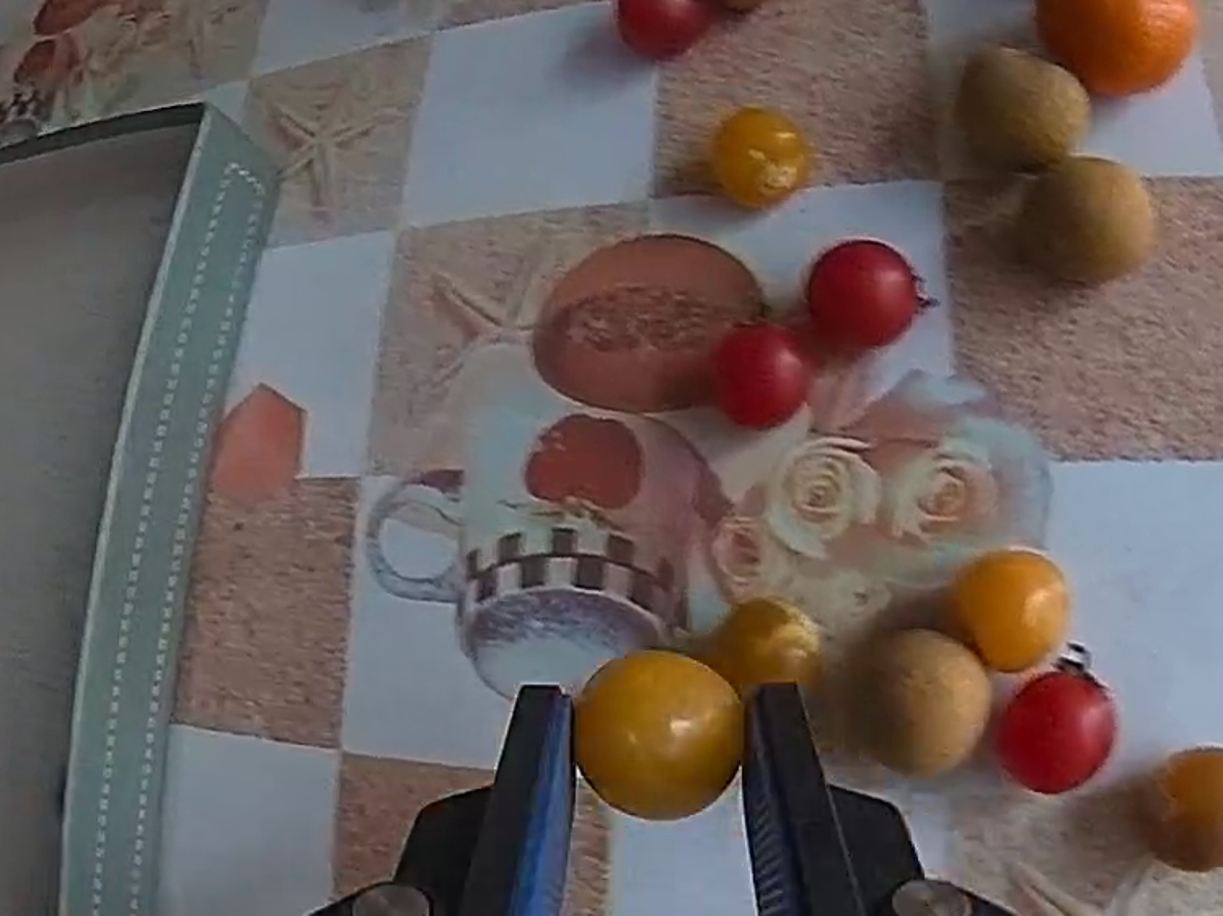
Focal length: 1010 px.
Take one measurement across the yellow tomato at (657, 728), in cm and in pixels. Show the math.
Actual size ~ 2.1 cm
Edge pixels: (657, 651), (657, 819)
Size in pixels = 819 - 651 = 168 px
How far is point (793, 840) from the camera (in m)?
0.086
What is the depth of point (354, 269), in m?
0.243
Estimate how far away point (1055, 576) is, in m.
0.166
